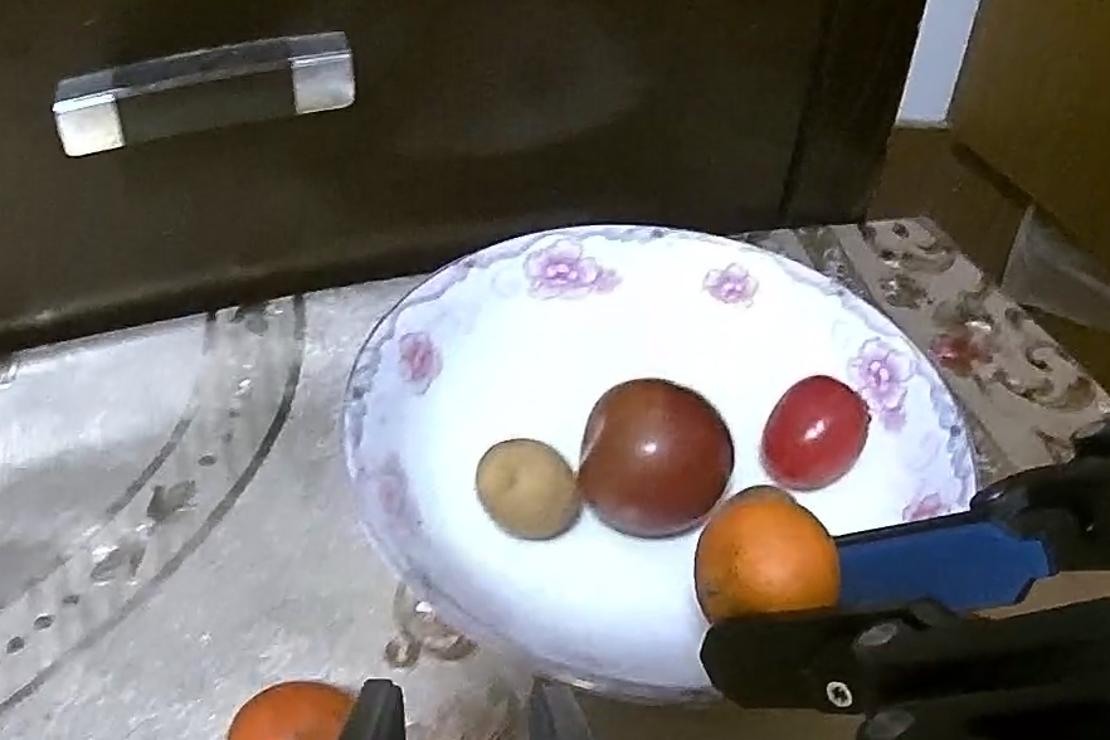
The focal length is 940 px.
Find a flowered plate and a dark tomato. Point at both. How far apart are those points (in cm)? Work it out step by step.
Flowered plate: pixel (502, 345), depth: about 30.4 cm
Dark tomato: pixel (656, 441), depth: about 24.0 cm
Gap across the image: about 5.1 cm
Depth gap = 30.4 - 24.0 = 6.4 cm
Straight-line distance = sqrt(gap across the image^2 + depth gap^2) = sqrt(5.1^2 + 6.4^2) = 8.2 cm
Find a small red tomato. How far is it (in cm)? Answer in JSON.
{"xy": [817, 429], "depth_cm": 25.8}
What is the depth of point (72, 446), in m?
0.29
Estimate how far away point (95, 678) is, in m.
0.23
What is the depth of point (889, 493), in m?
0.26
